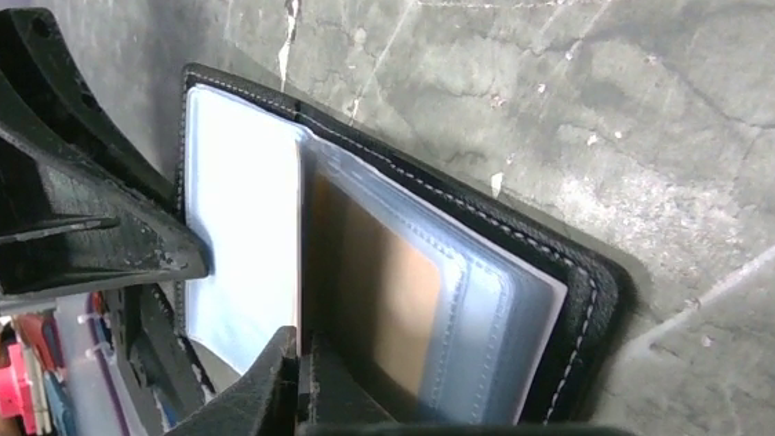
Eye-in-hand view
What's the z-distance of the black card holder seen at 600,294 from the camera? I'd say 92 mm.
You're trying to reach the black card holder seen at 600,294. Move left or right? From what I can see, right.
